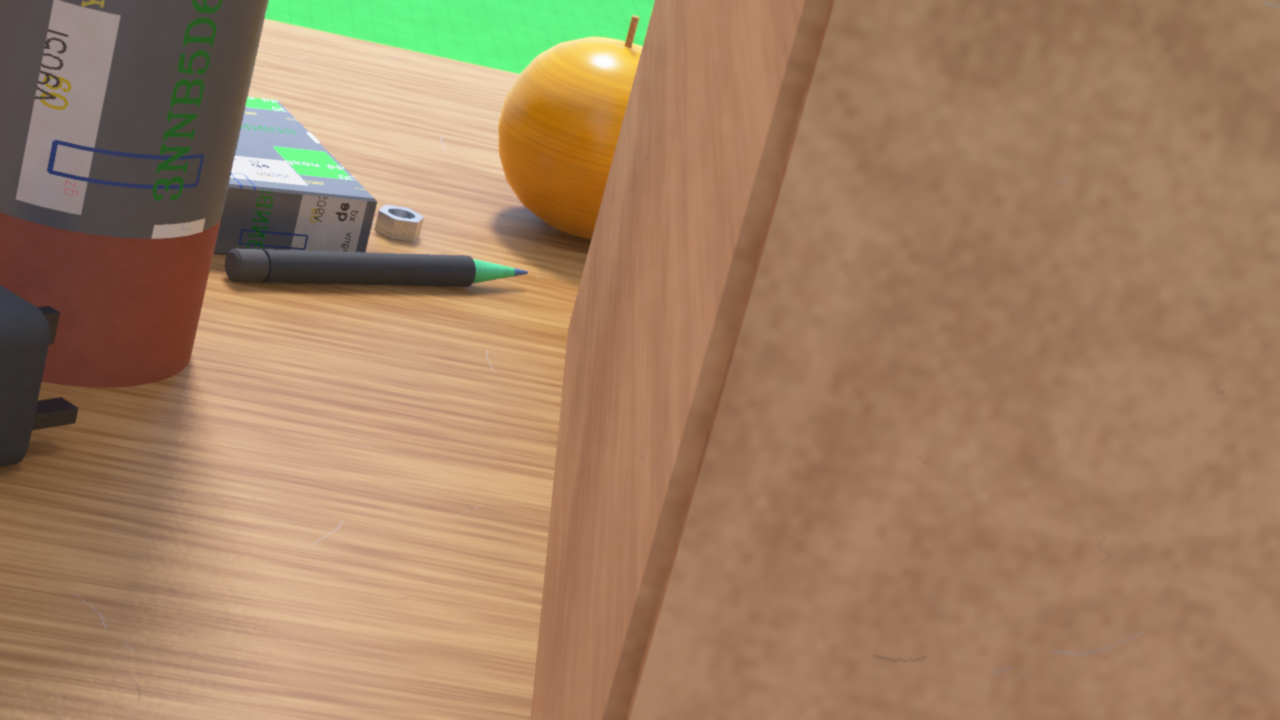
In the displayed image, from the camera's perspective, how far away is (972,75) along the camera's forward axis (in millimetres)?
391

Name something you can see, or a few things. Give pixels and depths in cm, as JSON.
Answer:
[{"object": "nut", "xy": [399, 223], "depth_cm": 85.8}]

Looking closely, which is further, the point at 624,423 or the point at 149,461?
the point at 149,461

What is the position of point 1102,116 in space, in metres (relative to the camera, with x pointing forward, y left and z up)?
(0.393, -0.065, 0.034)

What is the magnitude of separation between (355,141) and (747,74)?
0.511 m

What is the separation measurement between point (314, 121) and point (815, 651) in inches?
22.43

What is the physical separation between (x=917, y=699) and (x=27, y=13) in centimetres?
32.6

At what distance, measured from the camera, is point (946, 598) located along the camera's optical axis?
418 mm

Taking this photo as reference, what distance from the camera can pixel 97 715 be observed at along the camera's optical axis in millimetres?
539

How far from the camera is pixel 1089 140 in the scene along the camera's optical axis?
394 mm

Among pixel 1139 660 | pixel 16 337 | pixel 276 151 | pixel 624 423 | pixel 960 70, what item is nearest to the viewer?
pixel 960 70

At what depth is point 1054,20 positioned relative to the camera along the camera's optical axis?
0.388 meters

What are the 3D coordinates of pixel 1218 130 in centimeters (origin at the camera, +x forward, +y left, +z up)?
(39.3, -8.2, 3.2)

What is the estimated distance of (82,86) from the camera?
0.660 m

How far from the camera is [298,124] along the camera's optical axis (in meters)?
0.872

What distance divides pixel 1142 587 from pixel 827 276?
6.9 cm

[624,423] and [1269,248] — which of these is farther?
[624,423]

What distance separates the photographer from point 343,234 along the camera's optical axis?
0.820 meters
